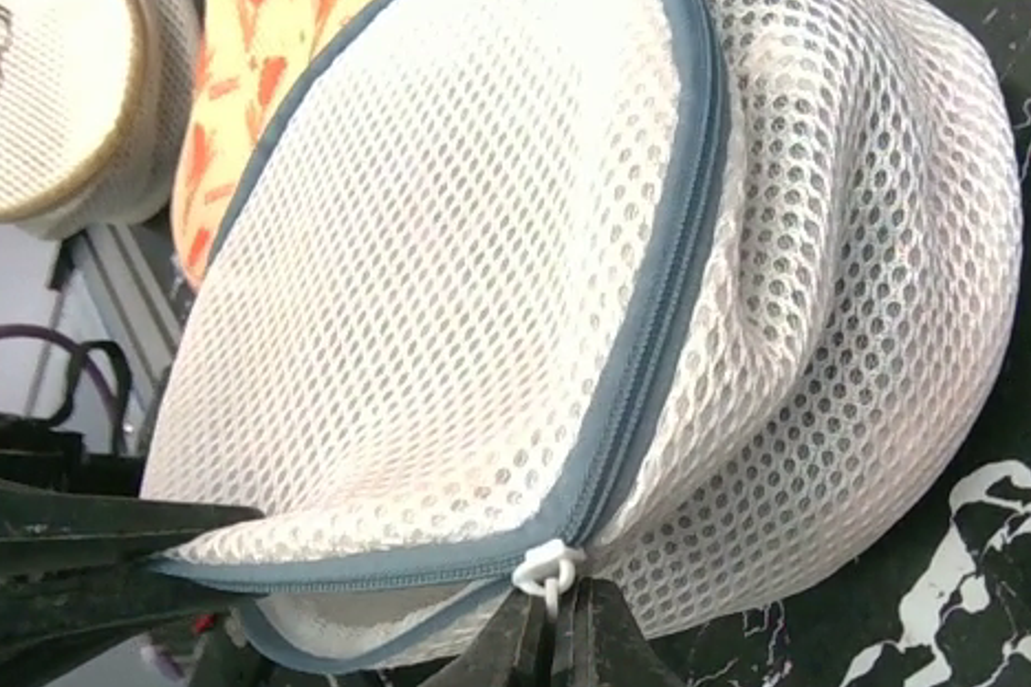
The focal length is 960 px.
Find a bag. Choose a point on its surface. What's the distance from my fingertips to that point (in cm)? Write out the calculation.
Where the fingertips would meet: at (558, 598), depth ≈ 14.9 cm
Bag: at (600, 324), depth ≈ 14.1 cm
Ahead = object depth - fingertip depth = 14.1 - 14.9 = -0.8 cm
Right of the fingertips ≈ 0.7 cm
Down from the fingertips ≈ -4.1 cm
Distance = √(ahead² + right² + down²) = √((-0.8)² + 0.7² + (-4.1)²) = 4.2 cm
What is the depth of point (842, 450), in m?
0.17
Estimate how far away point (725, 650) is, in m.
0.26
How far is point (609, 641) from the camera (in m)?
0.11
